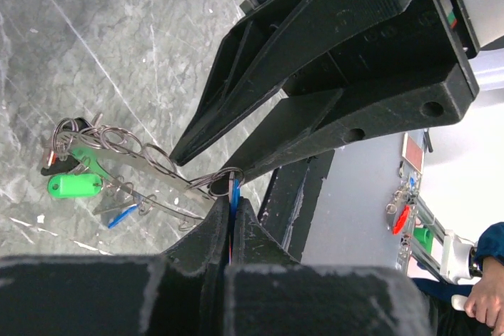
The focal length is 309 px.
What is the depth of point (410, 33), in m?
0.112
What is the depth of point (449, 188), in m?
1.150
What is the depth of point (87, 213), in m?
0.314
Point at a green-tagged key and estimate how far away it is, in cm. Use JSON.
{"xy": [74, 184], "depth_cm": 29.1}
